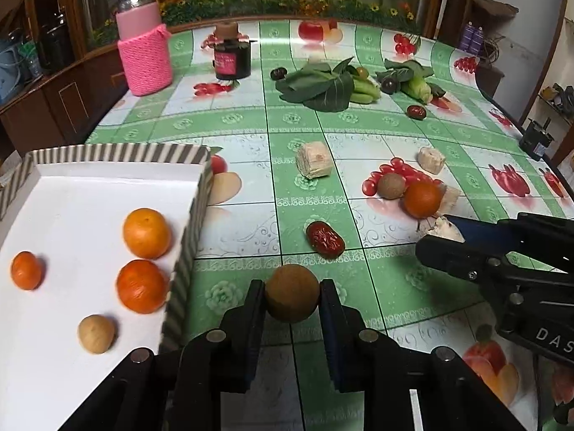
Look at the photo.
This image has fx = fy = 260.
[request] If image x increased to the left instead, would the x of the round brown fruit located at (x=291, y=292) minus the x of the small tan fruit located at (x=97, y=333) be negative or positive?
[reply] negative
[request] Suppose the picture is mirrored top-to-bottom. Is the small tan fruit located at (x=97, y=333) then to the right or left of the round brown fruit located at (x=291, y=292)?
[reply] left
